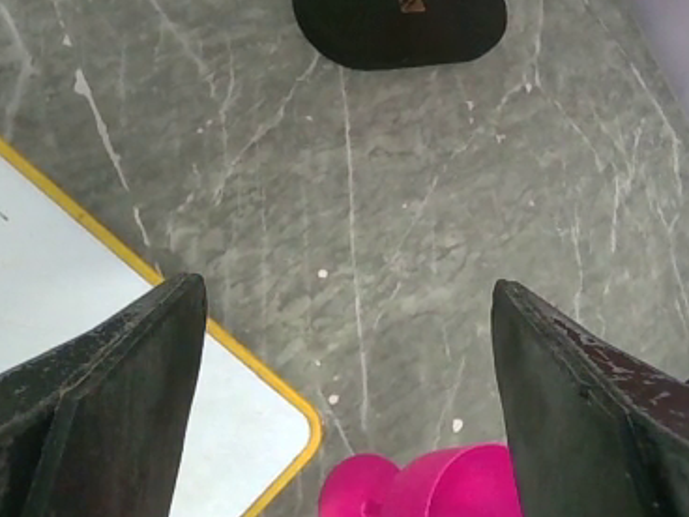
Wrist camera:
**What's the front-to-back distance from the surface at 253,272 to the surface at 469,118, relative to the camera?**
118 mm

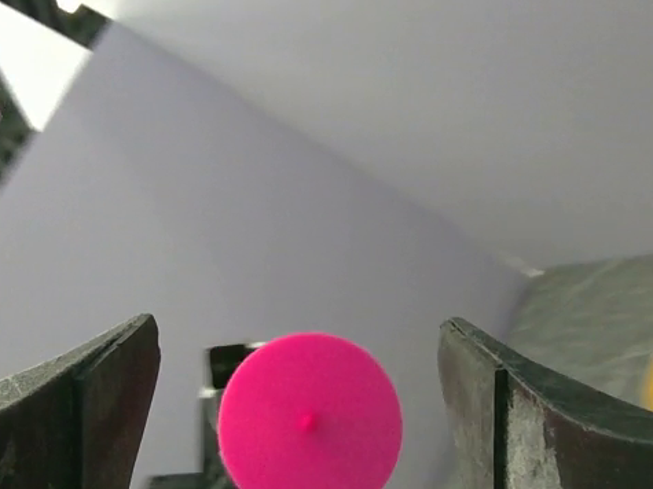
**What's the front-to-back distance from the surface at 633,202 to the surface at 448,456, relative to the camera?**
265 mm

